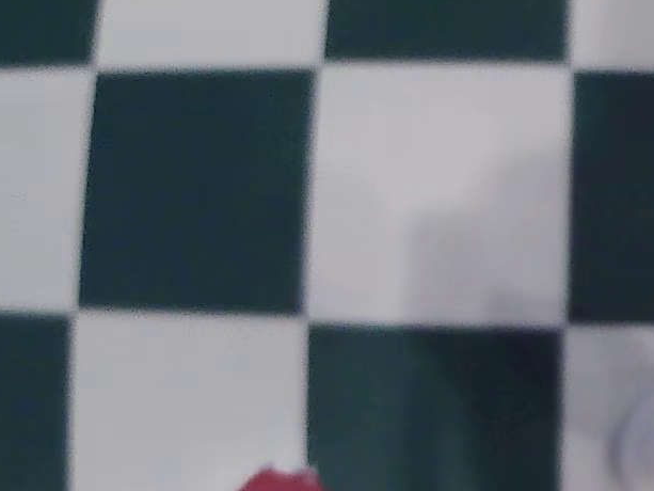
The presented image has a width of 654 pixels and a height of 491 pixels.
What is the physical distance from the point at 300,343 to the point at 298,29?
1.79 inches

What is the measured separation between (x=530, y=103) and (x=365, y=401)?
4.8 centimetres

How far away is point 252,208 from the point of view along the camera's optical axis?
0.188m

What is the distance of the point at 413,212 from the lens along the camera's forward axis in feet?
0.603

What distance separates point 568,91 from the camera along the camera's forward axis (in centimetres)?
18.2

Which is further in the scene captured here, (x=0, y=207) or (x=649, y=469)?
(x=0, y=207)

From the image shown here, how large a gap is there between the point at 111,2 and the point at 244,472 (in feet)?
0.242

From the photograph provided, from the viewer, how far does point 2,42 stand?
0.201 m

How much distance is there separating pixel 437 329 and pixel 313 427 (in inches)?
0.88

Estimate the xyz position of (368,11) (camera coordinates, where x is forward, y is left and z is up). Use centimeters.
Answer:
(18.9, -0.5, 3.4)

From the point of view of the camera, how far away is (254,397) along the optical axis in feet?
0.606

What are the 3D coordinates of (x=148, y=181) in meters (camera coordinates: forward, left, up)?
(0.192, 0.027, 0.009)

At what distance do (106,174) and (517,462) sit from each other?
74 millimetres

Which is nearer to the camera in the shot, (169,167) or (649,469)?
(649,469)

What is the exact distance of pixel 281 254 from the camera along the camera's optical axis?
18.7 centimetres

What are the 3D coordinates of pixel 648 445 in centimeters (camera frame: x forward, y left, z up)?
(16.7, -4.1, -2.6)

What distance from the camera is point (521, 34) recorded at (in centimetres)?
18.5

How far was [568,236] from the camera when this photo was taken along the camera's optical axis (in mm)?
179

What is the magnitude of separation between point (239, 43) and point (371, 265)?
39mm

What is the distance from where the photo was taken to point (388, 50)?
0.188m
